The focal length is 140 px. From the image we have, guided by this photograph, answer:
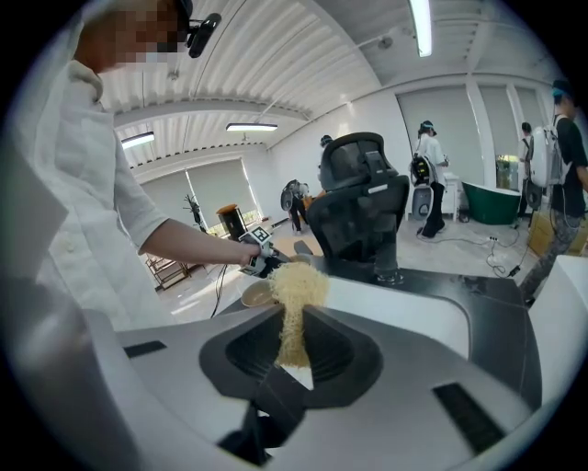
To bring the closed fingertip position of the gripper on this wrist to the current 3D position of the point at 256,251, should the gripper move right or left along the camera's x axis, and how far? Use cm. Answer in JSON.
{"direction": "left", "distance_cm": 11.7}

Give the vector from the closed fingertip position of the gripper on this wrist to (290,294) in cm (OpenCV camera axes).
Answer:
(0.2, -0.3, 0.6)

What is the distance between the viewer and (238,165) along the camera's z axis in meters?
3.575

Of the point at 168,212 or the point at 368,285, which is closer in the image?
the point at 368,285

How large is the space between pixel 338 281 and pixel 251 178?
4.126 m

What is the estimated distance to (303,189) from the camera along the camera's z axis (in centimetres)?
301.1

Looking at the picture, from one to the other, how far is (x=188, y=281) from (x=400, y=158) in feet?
16.847

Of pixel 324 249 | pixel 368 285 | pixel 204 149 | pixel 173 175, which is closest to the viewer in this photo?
pixel 368 285

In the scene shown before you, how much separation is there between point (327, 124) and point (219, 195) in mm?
3270

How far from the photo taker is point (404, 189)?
519 millimetres

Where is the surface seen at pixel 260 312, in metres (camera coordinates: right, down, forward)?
(-0.026, 0.054, 0.090)

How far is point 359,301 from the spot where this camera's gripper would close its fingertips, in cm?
30.7

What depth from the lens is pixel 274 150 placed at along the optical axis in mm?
4050

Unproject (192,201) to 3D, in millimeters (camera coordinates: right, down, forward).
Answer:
(-2521, -858, 2846)

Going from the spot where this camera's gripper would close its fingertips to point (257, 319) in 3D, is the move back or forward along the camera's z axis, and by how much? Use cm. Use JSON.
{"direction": "back", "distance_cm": 2.8}

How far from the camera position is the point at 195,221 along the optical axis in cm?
271.2

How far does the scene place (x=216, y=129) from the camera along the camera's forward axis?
227.0cm

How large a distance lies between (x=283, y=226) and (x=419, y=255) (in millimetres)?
3289

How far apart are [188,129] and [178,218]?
1932 mm

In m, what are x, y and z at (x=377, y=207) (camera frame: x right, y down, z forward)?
(0.334, -0.121, 0.524)

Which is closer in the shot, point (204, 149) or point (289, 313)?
point (289, 313)

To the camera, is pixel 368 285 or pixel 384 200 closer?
pixel 368 285

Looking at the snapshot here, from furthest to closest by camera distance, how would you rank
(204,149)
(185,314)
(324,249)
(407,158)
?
(204,149) > (407,158) > (185,314) > (324,249)

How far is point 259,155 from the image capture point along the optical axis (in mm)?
3912

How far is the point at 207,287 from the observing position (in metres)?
2.117

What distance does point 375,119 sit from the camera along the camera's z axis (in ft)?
7.052

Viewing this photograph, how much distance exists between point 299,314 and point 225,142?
430.7cm
